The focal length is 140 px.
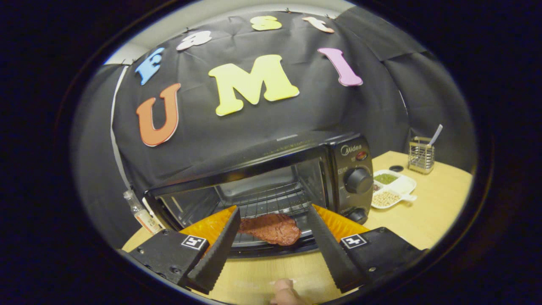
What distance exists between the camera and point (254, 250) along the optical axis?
163 millimetres

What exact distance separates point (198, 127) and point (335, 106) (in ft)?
1.879

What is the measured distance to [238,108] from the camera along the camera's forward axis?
18.91 inches

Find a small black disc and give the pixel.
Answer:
(396, 168)

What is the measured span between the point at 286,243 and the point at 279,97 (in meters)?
0.525

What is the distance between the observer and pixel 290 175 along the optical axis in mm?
359

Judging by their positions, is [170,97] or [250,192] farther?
[170,97]

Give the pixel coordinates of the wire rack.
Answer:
(275,201)

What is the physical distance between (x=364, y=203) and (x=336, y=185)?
2.49 inches

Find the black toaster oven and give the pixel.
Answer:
[296,169]

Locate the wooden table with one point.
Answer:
[427, 212]

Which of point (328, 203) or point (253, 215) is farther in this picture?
point (253, 215)

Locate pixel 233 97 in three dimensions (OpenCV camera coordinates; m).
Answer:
(-0.164, -0.260, 0.474)

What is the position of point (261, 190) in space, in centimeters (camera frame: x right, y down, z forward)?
(-3.6, 11.1, 35.6)

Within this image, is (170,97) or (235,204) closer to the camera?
(235,204)

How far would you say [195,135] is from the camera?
467 mm

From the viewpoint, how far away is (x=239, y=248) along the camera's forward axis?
0.167m

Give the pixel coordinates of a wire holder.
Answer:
(421, 157)

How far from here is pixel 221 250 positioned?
0.221ft

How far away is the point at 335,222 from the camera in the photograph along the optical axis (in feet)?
0.317

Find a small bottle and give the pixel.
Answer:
(139, 214)

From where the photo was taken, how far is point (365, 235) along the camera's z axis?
0.060m

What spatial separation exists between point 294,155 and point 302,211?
0.161m
